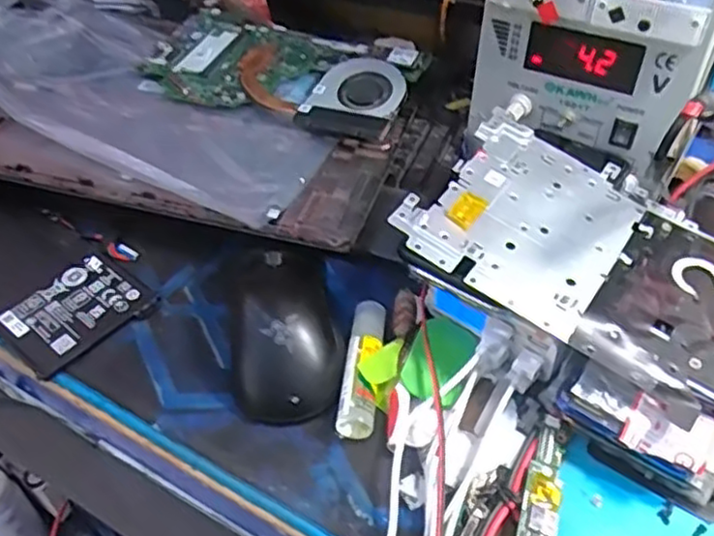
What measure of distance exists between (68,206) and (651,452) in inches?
16.28

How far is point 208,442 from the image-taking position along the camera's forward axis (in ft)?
1.274

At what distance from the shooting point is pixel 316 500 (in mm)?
356

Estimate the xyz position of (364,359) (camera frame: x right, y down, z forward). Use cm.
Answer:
(0.4, 5.2, 39.5)

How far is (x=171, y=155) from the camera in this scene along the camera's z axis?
513mm

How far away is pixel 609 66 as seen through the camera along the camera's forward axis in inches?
17.23

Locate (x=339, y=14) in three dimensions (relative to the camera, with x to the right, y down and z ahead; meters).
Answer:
(-0.018, -0.249, 0.673)

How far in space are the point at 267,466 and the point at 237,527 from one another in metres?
0.044

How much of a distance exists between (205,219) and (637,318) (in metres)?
0.277

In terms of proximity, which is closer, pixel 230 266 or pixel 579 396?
pixel 579 396

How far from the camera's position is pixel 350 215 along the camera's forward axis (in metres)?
0.466

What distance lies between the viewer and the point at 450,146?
0.526 metres

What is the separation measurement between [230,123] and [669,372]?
0.355 m

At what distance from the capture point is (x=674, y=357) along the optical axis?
350 millimetres

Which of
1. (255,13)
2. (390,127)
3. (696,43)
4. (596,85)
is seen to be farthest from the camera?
(255,13)

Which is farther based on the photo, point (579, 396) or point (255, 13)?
point (255, 13)

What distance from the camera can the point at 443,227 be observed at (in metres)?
0.389

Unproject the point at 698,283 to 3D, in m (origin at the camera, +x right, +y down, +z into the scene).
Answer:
(0.191, 0.009, 0.386)

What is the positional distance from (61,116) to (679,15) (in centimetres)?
44.5

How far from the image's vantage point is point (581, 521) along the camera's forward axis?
0.336 meters

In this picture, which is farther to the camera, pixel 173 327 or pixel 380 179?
pixel 380 179

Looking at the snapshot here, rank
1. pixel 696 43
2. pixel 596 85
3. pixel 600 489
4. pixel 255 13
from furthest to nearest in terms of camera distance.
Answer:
1. pixel 255 13
2. pixel 596 85
3. pixel 696 43
4. pixel 600 489

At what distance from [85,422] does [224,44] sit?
35.0 cm
